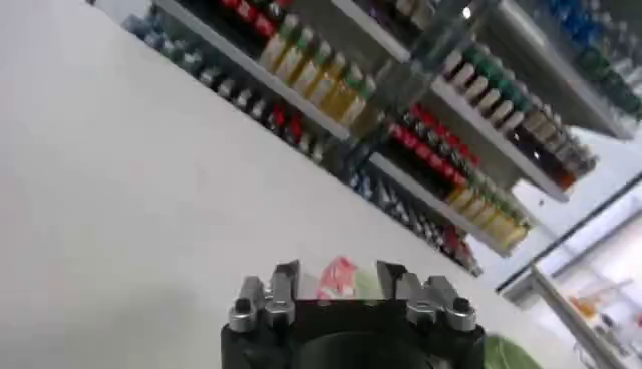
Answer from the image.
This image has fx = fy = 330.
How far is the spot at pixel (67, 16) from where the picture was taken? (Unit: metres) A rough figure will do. 0.40
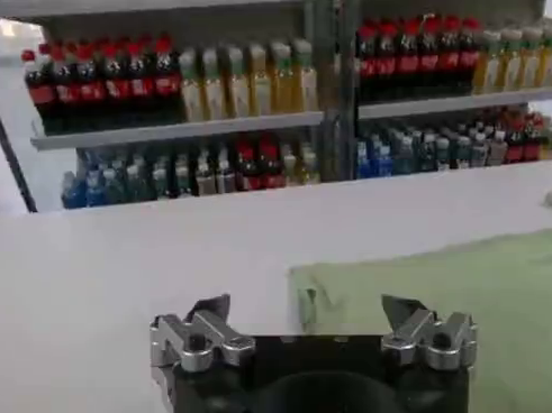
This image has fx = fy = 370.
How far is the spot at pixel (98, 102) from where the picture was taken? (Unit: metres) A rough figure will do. 1.12
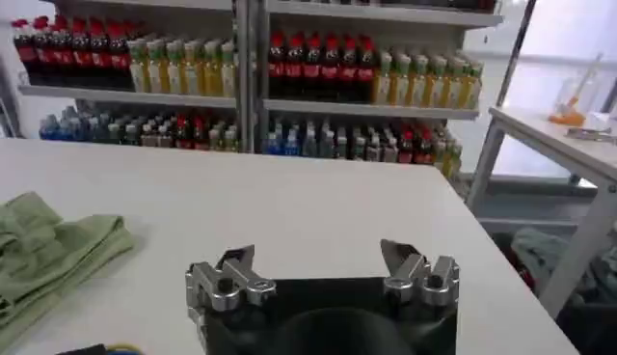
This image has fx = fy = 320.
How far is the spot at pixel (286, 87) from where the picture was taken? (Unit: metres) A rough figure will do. 1.31
